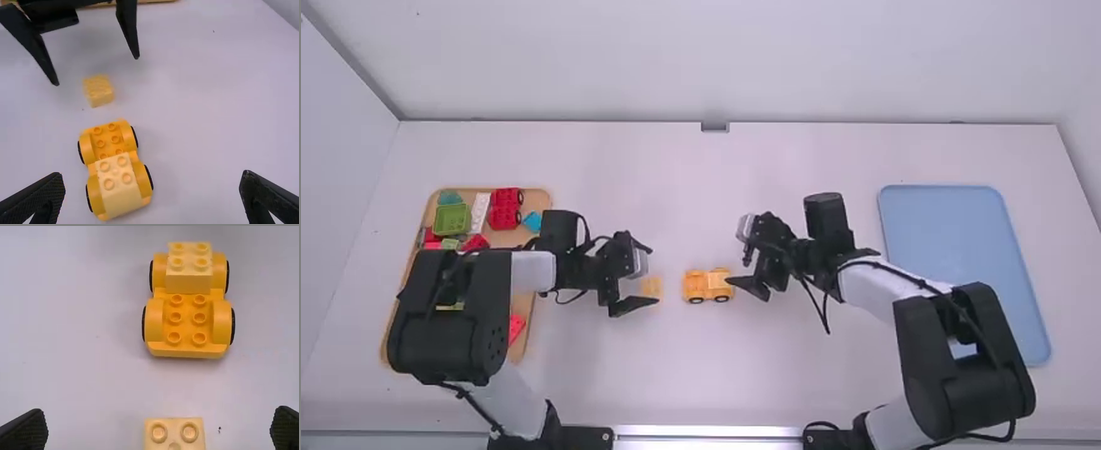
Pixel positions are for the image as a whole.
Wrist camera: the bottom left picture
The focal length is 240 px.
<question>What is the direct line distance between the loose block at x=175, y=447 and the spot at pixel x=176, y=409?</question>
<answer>33 mm</answer>
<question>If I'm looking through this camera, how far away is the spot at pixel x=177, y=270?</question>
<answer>160 mm</answer>
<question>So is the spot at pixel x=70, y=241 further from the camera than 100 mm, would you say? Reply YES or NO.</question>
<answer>YES</answer>
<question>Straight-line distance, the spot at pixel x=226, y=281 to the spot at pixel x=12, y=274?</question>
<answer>204 mm</answer>
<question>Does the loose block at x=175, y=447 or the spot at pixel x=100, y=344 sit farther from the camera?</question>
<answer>The spot at pixel x=100, y=344</answer>
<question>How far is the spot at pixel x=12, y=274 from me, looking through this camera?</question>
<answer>236 mm</answer>
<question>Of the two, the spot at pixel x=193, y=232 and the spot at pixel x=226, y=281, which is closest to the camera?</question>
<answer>The spot at pixel x=226, y=281</answer>
